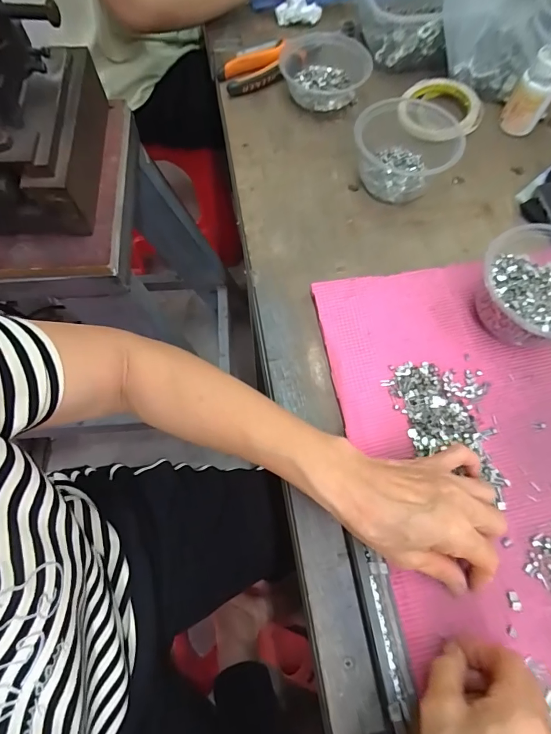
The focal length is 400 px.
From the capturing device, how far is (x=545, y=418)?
0.363m

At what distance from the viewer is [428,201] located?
0.461 metres

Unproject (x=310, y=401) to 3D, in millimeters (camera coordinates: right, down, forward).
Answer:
(34, 32, 378)

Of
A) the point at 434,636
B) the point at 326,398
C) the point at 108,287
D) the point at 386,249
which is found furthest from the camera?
the point at 108,287

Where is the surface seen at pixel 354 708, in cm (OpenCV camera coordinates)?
(5.8, 24.9, 29.2)

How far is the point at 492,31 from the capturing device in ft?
1.574

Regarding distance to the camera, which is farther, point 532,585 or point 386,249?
point 386,249

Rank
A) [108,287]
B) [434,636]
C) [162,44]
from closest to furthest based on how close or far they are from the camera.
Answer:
[434,636] → [108,287] → [162,44]

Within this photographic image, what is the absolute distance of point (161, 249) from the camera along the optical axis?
2.914ft

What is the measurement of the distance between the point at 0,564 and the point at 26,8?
464 millimetres

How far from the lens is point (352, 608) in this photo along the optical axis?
0.312 m

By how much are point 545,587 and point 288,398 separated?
0.822 ft

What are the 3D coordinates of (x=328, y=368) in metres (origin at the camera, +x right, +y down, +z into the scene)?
(0.052, 0.001, 0.389)

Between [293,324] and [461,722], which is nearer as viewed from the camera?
[461,722]

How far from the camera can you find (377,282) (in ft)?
1.361

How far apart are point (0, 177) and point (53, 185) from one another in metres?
0.052

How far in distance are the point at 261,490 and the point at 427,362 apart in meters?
0.299

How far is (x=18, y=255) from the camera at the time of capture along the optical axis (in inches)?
18.55

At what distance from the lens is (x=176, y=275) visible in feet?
3.307

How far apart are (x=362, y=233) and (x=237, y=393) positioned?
10.02 inches

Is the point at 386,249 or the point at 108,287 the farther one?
the point at 108,287

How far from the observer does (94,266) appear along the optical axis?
0.473 metres

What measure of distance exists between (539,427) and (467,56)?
47.2 centimetres
